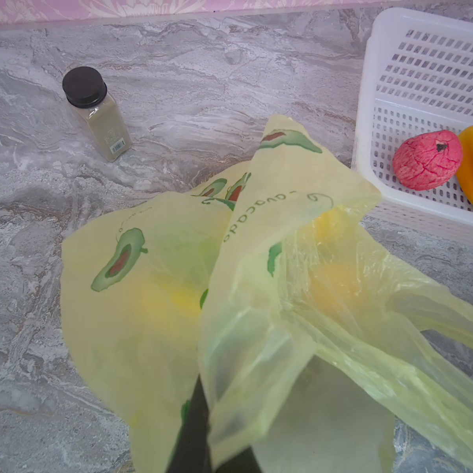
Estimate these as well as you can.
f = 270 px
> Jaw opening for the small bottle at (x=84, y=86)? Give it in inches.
Approx. 1.6 in
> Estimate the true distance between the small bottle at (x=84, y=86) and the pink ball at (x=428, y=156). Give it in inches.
Approx. 16.0 in
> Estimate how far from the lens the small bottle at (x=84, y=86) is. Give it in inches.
Approx. 11.1 in
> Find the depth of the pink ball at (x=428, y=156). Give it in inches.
Approx. 12.8 in
